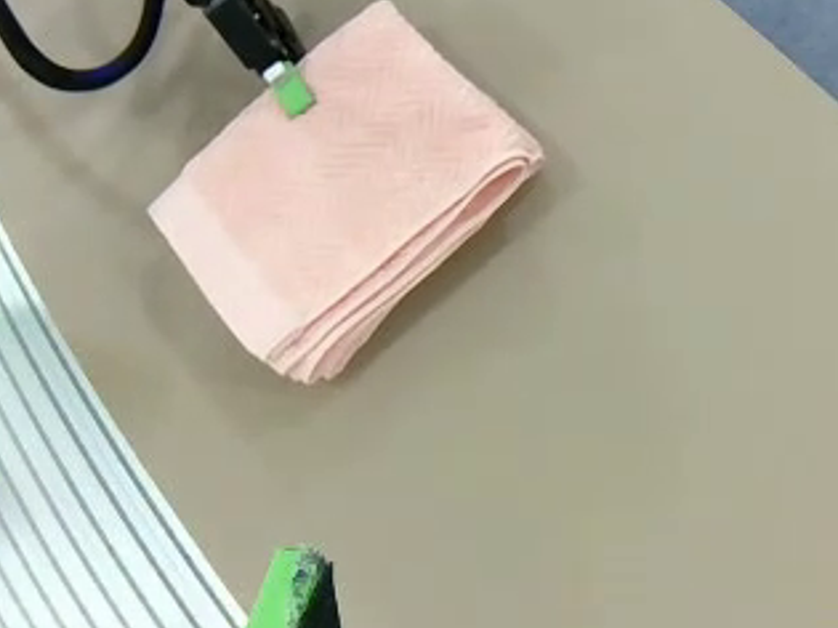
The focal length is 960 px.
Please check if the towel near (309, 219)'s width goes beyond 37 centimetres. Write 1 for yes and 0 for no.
0
